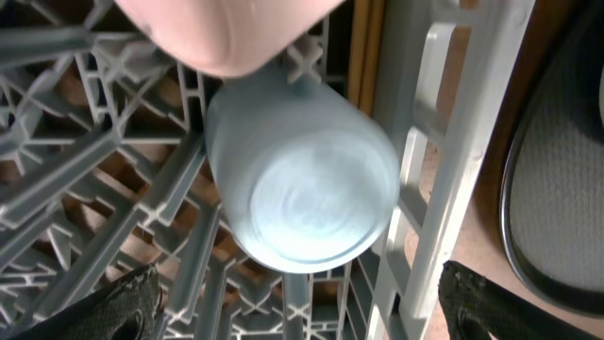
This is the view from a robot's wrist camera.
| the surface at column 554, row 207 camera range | 239 mm. |
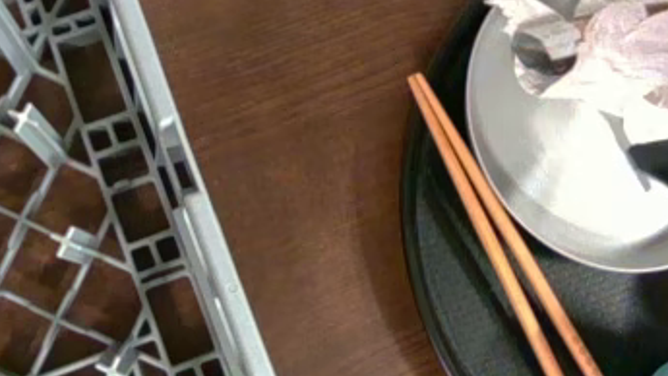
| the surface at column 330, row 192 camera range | 361 mm. |
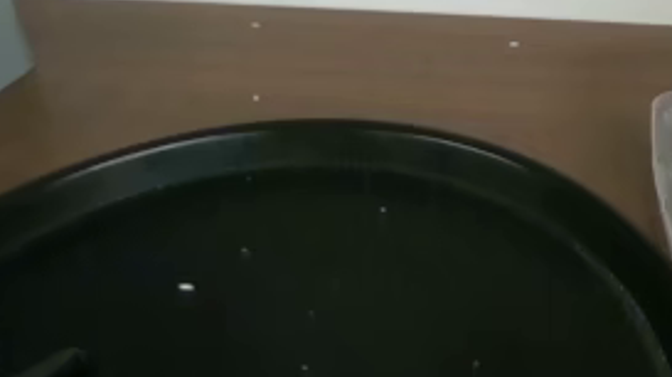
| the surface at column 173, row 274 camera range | 390 mm. |
